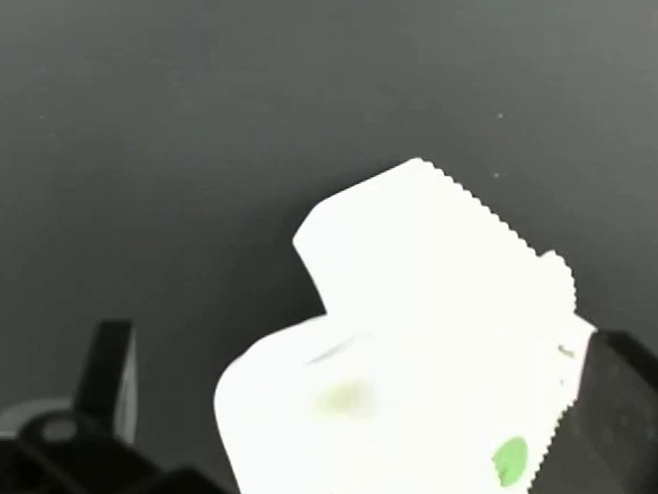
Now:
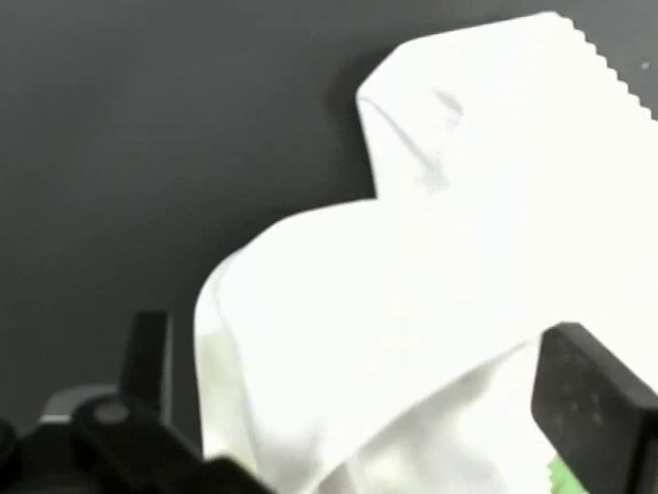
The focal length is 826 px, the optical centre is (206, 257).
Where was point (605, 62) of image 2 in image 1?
[461, 187]
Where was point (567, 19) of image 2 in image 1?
[429, 163]
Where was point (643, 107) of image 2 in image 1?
[493, 214]
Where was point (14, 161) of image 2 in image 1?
[70, 323]
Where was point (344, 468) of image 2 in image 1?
out of view
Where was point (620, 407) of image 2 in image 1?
on the gripper
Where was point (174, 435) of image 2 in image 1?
on the gripper
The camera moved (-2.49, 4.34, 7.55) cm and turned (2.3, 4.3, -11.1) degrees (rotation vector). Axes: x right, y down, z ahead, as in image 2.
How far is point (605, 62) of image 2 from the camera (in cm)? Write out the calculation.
Same point in image 1: (461, 187)
Lens distortion: small
Without the rotation = (461, 187) rotated by (-2.3, -4.3, 11.1) degrees = (400, 265)
Shift in x = 400 - 605 = -205 px
Pixels from centre = 400 - 206 = 194 px
Depth = (focal length * move right - pixels from centre * move ahead) / shift = (826 * (-2.49) - 194 * 7.55) / (-205) = (-2056.74 - 1464.7) / (-205) = -3521.44 / (-205) = 17.2 cm
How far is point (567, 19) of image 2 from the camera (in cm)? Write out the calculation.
Same point in image 1: (429, 163)
Lens distortion: small
Without the rotation = (429, 163) rotated by (-2.3, -4.3, 11.1) degrees = (374, 235)
Shift in y = 235 - 19 = 216 px
Pixels from centre = 235 - 257 = -22 px
Depth = (focal length * move down - pixels from centre * move ahead) / shift = (826 * 4.34 - (-22) * 7.55) / 216 = (3584.84 - (-166.1)) / 216 = 3750.94 / 216 = 17.4 cm
